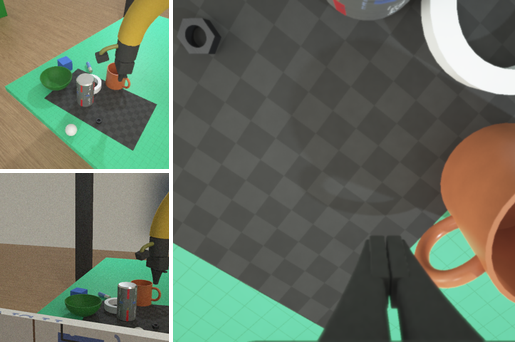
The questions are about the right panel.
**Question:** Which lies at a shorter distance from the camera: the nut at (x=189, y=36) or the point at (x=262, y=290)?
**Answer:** The nut at (x=189, y=36).

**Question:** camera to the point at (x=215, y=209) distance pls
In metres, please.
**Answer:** 0.236 metres.

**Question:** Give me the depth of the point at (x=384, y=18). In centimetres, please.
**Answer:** 18.7 centimetres.

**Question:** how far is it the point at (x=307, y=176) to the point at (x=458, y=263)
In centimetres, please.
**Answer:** 14.2 centimetres.

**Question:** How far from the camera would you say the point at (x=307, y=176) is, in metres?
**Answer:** 0.225 metres.

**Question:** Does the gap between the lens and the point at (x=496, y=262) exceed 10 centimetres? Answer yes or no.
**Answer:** Yes.

